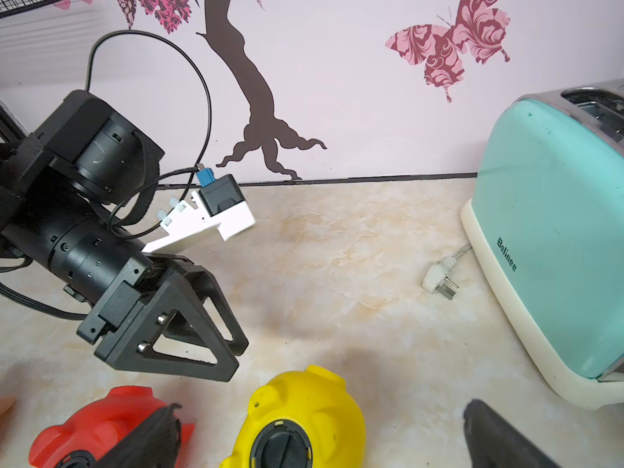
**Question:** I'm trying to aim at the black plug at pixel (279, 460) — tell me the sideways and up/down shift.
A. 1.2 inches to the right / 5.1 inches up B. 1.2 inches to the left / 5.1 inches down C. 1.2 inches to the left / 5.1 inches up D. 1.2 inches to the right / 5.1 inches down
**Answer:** B

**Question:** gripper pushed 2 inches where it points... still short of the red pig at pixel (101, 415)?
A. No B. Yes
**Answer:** B

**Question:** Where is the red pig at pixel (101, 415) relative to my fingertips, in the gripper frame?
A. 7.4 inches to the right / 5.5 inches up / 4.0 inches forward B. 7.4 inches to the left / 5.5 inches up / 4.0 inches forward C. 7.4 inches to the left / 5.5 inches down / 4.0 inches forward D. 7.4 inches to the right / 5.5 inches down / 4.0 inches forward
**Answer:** C

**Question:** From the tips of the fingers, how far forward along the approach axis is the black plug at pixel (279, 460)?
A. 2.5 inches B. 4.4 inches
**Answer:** A

